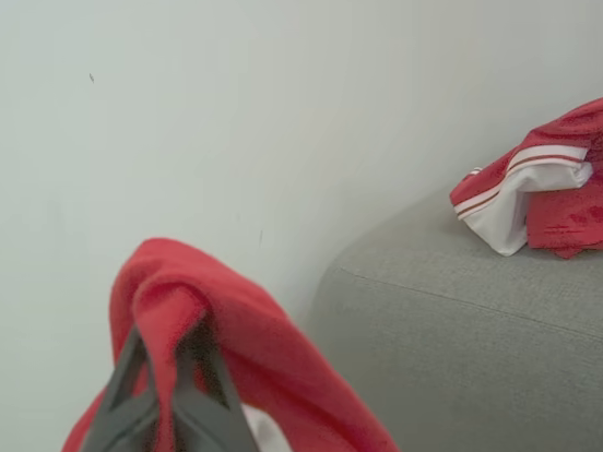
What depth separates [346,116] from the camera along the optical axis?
2.729ft

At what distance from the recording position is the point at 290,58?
736 millimetres

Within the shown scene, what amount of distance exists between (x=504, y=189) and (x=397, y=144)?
37.5 centimetres

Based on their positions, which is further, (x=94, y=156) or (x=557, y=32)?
(x=557, y=32)

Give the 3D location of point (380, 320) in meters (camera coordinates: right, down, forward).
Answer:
(0.083, 0.102, 0.602)

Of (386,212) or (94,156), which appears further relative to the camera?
(386,212)

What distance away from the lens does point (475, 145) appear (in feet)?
3.648

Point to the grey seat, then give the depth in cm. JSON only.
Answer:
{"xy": [554, 335], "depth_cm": 50.5}

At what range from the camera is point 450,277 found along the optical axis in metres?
0.586

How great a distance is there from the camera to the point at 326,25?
780mm

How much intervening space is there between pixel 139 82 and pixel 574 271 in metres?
0.454

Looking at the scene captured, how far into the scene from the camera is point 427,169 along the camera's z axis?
100.4 centimetres

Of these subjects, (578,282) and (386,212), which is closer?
(578,282)

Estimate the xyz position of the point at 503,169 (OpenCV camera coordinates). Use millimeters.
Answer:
(190, -51, 598)

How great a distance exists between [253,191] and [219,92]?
0.431 ft

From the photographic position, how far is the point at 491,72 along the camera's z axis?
1104 mm

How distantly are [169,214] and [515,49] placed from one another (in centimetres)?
81.0

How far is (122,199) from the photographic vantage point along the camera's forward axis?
568 mm
